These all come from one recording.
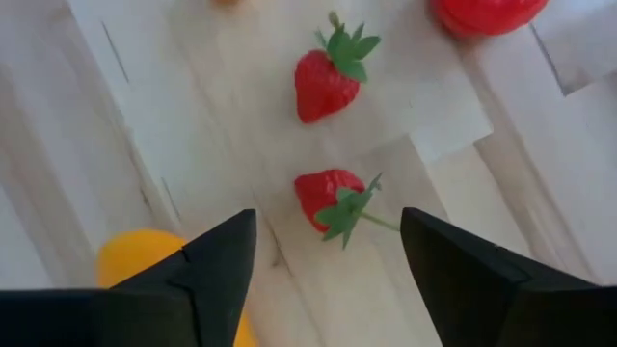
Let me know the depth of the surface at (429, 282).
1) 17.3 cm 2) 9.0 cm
2) 9.0 cm
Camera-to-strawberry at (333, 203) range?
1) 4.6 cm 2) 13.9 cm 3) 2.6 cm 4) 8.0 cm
2) 13.9 cm
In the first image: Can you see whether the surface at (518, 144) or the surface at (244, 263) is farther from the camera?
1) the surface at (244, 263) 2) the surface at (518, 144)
2) the surface at (518, 144)
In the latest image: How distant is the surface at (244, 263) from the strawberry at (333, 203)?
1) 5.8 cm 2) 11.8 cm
1) 5.8 cm
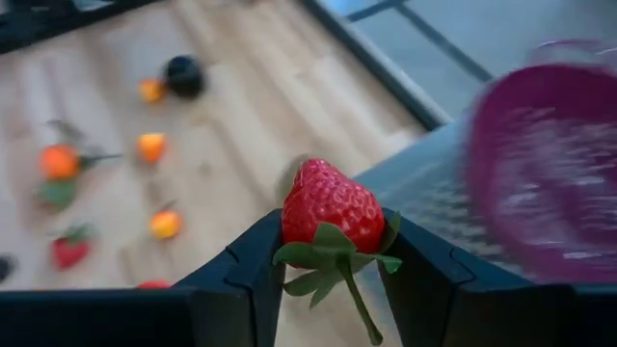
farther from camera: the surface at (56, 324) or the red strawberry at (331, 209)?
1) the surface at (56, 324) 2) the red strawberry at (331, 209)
2) the red strawberry at (331, 209)
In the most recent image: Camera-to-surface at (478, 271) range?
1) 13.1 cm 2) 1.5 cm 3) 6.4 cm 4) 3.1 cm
3) 6.4 cm
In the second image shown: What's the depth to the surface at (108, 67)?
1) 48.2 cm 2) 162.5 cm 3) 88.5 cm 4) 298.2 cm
1) 48.2 cm
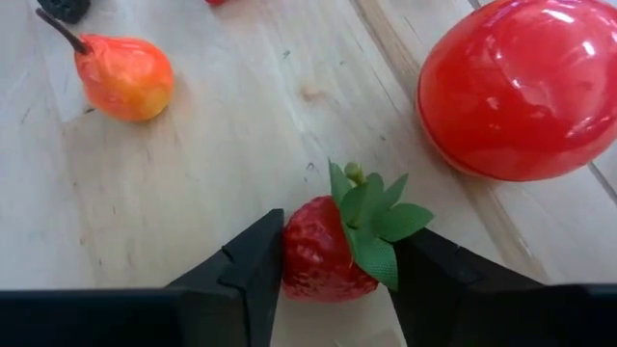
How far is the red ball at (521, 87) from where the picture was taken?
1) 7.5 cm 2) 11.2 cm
1) 7.5 cm
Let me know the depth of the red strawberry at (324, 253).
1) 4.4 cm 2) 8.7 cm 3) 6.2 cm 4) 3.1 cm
2) 8.7 cm
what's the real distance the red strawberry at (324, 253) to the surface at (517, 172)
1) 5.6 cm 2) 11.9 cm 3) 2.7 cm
1) 5.6 cm
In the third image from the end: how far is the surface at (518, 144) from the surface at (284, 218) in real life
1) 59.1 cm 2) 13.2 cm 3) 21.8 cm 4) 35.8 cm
2) 13.2 cm
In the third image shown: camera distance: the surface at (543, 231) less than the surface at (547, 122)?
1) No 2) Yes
1) No
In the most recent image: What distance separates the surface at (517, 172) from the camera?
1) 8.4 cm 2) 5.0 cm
1) 8.4 cm
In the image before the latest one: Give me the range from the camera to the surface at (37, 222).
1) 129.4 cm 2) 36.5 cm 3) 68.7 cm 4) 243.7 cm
2) 36.5 cm
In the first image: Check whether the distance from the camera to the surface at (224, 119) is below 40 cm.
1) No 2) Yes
2) Yes
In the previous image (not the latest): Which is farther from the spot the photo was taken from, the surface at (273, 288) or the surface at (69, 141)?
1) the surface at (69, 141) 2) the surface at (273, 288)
1) the surface at (69, 141)
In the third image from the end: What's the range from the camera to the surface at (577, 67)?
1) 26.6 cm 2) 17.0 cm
2) 17.0 cm
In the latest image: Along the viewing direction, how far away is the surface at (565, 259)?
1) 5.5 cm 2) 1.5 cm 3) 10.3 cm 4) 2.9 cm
3) 10.3 cm
